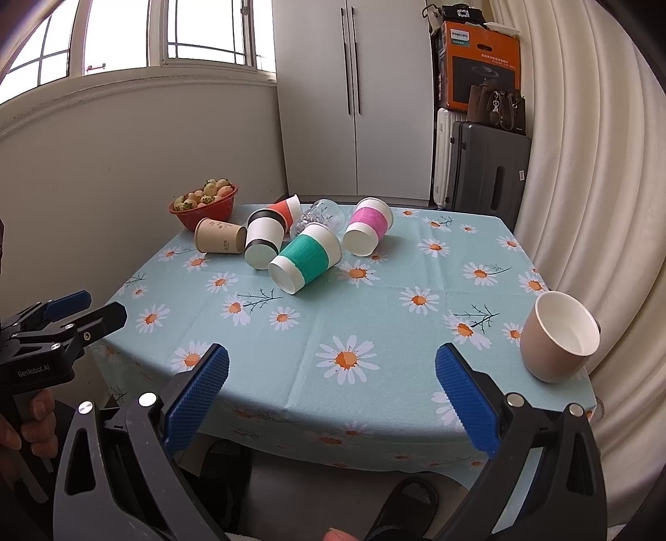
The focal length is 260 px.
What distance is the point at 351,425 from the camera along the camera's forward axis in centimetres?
20.7

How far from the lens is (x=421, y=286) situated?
351 mm

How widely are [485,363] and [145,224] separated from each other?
968 mm

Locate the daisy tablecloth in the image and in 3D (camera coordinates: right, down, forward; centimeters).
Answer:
[375,316], at (5.6, 5.0, 31.2)

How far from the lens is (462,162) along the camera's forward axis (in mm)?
1013

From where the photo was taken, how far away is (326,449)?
0.883 feet

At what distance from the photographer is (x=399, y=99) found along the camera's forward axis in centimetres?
124.2

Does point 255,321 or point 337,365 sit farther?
point 255,321

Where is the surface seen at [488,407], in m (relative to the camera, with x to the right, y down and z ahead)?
(0.052, 0.043, 0.063)

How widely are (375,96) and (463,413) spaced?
1671mm

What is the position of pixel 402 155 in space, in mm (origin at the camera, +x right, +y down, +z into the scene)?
(466, -777, 1466)

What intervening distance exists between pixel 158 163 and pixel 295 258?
0.769m

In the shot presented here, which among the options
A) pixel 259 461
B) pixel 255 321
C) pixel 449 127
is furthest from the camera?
pixel 449 127

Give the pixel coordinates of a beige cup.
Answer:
[558,337]

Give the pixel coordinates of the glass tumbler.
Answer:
(319,217)

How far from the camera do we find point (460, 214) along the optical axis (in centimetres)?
54.3

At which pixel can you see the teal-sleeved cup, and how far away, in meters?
[306, 263], 0.337 meters

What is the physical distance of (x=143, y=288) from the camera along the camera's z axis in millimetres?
393

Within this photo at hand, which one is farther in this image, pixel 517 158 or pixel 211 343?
pixel 517 158

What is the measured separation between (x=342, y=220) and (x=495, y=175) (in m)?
0.959

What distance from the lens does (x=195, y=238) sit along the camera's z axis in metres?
0.426
